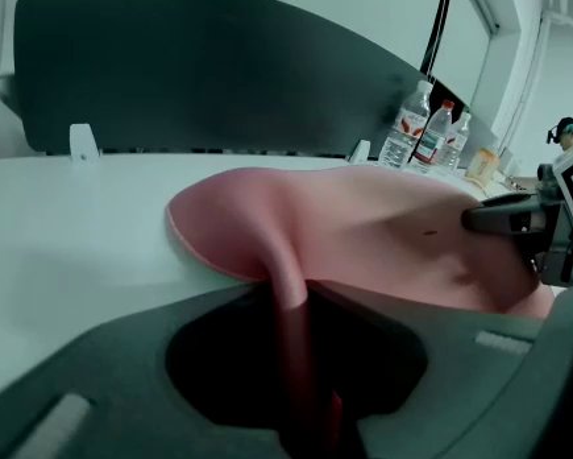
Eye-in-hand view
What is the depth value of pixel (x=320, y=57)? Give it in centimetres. 24
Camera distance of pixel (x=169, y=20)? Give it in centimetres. 14
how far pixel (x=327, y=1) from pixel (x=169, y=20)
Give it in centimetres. 41
